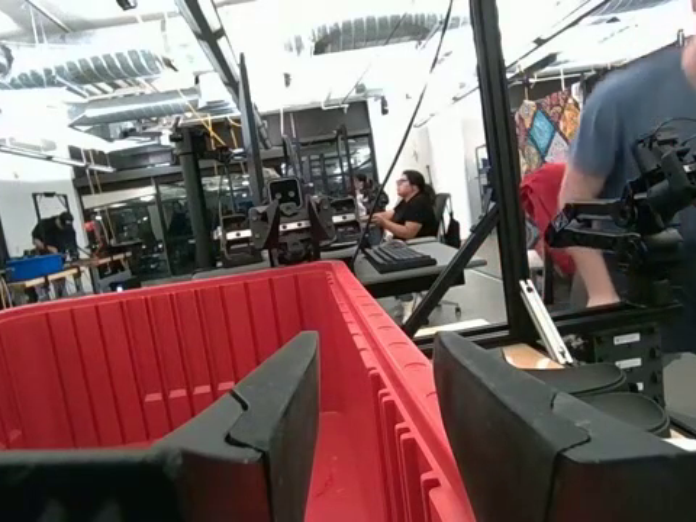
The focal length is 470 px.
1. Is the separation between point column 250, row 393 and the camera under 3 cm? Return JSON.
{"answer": false}
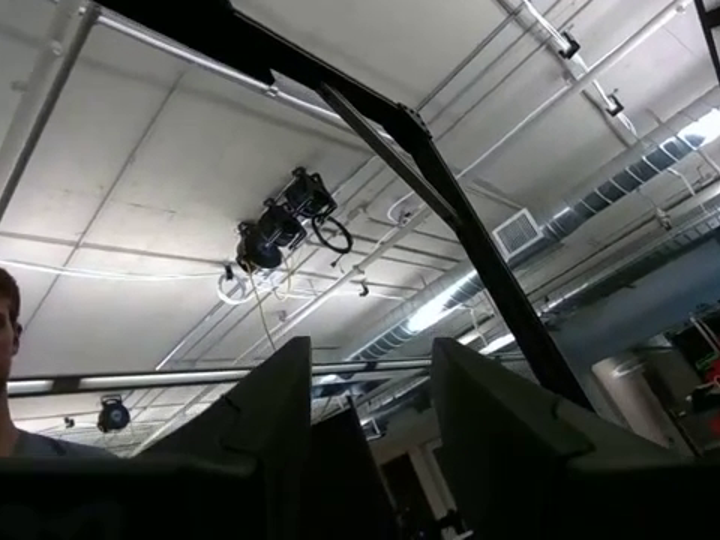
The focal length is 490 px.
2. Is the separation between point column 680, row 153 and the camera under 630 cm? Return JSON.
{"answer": true}
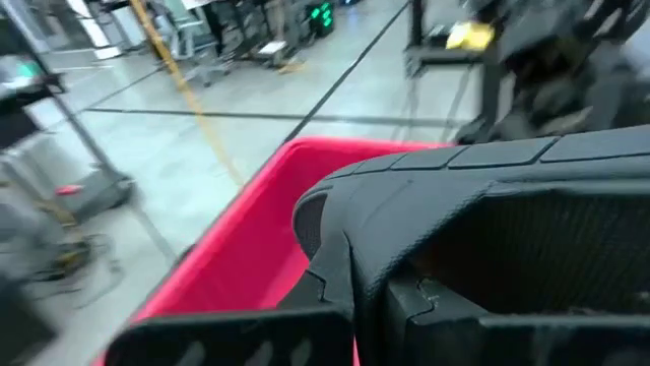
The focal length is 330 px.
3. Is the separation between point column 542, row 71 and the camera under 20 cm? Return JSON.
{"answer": false}
